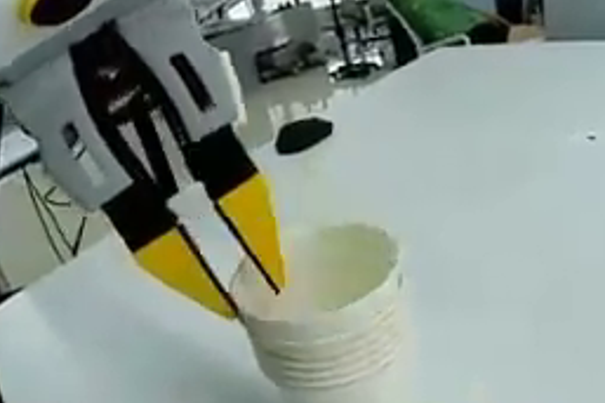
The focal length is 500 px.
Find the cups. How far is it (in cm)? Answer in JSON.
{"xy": [335, 347], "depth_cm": 18.0}
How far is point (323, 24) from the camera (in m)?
5.347
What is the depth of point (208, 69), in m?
0.190
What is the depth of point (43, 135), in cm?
18.1
